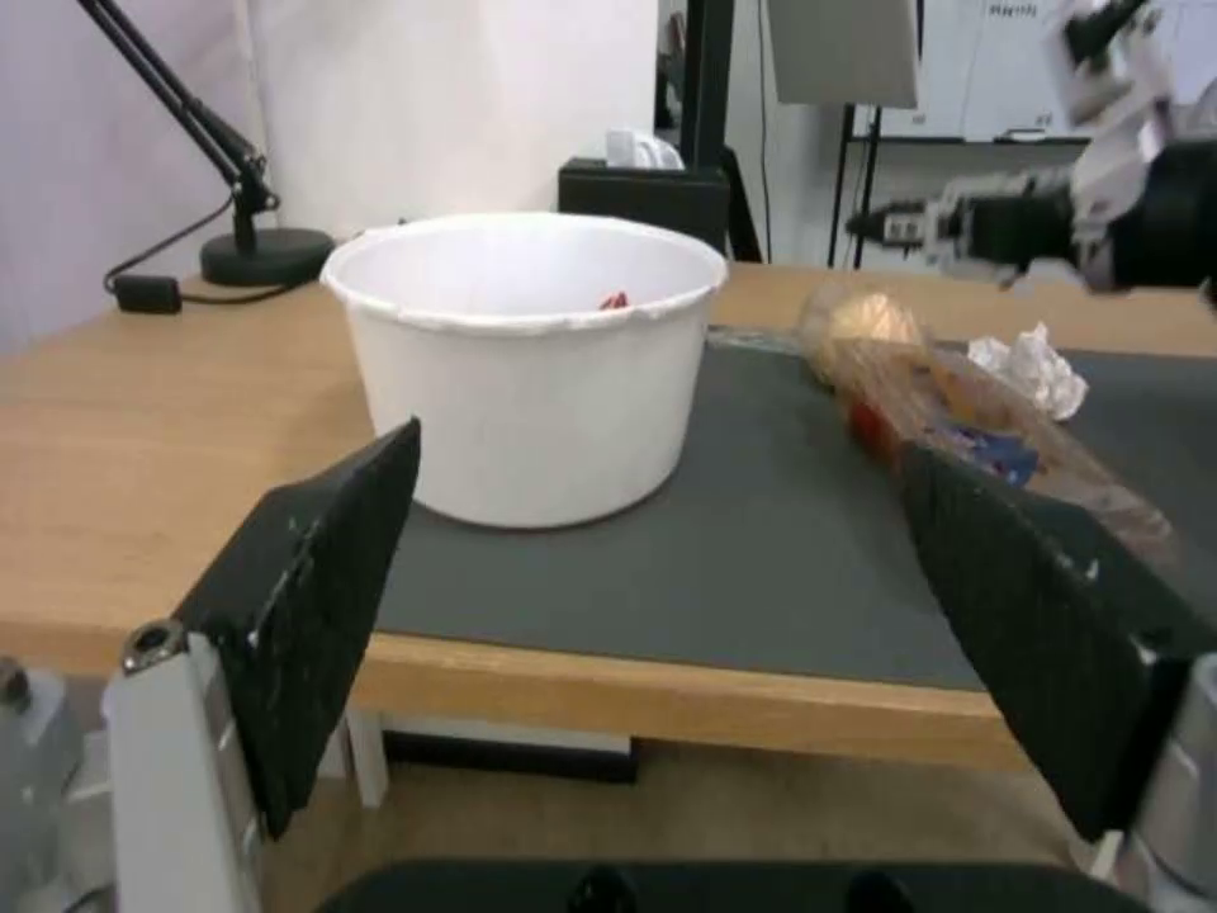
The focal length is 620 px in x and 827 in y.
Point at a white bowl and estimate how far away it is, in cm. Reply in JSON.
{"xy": [552, 401], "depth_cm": 30.3}
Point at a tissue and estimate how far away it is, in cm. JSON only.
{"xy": [1028, 365], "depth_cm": 44.9}
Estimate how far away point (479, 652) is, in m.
0.291
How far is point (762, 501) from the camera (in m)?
0.376
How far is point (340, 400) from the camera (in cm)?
46.7
